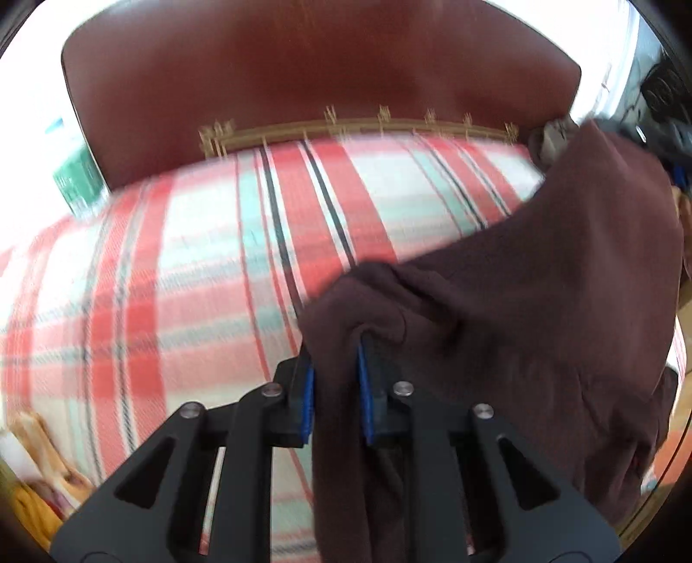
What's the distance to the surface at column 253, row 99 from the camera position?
9.1 inches.
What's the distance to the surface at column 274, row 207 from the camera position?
9.0 inches.
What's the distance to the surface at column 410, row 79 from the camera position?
9.7 inches.
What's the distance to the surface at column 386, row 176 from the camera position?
10.3 inches.
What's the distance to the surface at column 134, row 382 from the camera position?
5.4 inches.
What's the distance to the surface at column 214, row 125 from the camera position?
9.5 inches.
